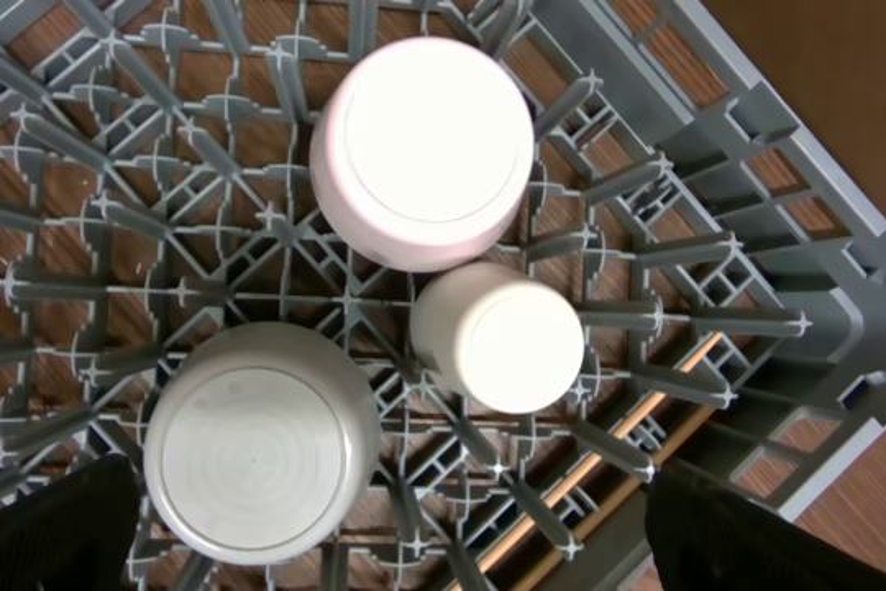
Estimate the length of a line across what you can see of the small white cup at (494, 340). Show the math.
Physical span ≈ 5.5 cm
Edge pixels: (470, 395), (524, 275)
Apparent span = √((524 − 470)² + (395 − 275)²) = 132 px
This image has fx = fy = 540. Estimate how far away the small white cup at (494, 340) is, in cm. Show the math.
Depth = focal length × physical span / apparent span = 540 × 5.5 / 132 = 22.5 cm
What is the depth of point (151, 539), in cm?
30.1
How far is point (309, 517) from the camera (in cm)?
23.6
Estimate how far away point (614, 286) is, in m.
0.35
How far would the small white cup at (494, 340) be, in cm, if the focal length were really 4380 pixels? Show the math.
Depth = focal length × physical span / apparent span = 4380 × 5.5 / 132 = 182.5 cm
